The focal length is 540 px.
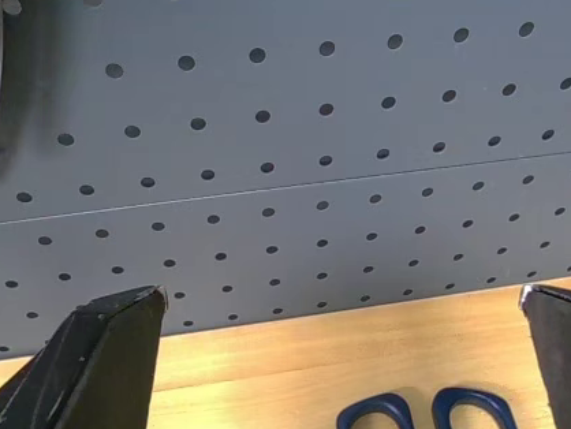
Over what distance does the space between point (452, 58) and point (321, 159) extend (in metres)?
0.062

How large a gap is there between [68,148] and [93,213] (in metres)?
0.034

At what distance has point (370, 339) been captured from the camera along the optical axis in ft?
0.929

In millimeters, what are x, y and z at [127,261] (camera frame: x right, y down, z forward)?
(-72, 22, 250)

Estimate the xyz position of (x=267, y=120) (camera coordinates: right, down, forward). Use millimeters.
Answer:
(-7, -35, 206)

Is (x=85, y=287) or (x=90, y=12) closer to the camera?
(x=90, y=12)

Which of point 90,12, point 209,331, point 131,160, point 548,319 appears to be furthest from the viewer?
point 209,331

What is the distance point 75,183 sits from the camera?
21.4 cm

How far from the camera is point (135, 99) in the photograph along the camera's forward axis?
192mm

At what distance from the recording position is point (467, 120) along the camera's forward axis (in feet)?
0.714

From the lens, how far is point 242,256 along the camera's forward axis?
0.842 ft

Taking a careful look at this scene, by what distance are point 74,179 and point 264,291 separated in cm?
11.0

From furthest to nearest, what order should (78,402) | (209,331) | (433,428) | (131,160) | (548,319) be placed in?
(209,331)
(433,428)
(131,160)
(548,319)
(78,402)

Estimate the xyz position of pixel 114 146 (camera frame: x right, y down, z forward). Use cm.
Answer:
(-6.4, -2.5, 20.5)

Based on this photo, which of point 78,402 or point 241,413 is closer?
point 78,402

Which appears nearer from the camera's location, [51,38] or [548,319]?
[548,319]

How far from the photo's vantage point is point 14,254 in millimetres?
238

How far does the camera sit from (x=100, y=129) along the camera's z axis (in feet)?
0.653

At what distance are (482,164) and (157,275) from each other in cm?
15.7

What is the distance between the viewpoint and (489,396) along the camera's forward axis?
24.8 centimetres

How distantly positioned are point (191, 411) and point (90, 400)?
208 millimetres

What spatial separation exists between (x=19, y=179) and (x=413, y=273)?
19.0cm

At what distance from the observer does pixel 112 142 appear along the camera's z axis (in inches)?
8.01
